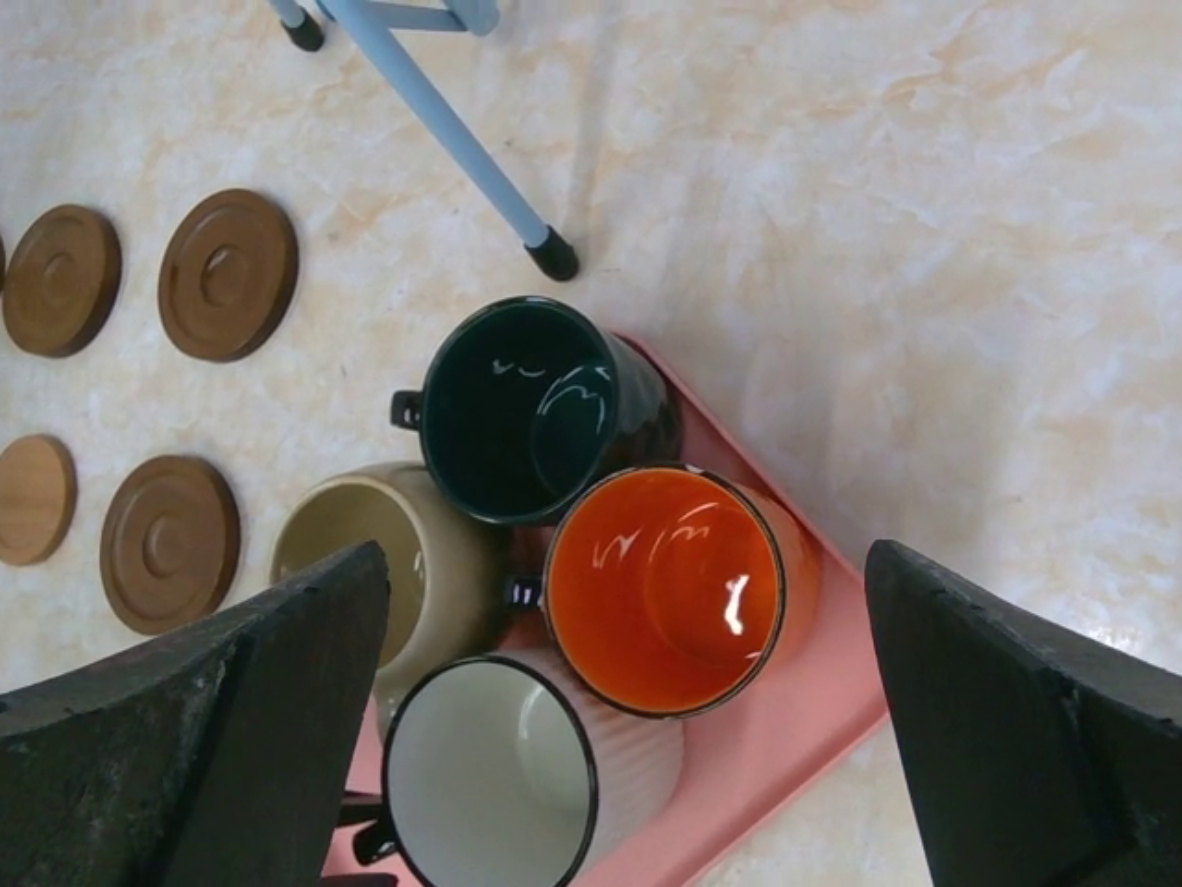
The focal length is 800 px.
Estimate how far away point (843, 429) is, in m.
0.346
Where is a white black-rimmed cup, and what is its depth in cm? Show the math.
Location: (529, 775)
Endpoints: (392, 722), (615, 845)
Size in pixels = √((615 - 392)² + (845 - 722)²) = 255 px
Real size ≈ 9.3 cm
Distance from the camera = focal length × real size / size in pixels = 800 × 9.3 / 255 = 29.2 cm
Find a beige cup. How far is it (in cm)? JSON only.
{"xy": [377, 503], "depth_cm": 33.6}
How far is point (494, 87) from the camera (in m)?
0.443
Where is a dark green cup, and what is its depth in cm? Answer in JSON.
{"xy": [540, 411], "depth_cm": 38.6}
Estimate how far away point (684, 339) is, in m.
0.379
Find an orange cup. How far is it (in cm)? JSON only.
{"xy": [682, 573], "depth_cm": 35.1}
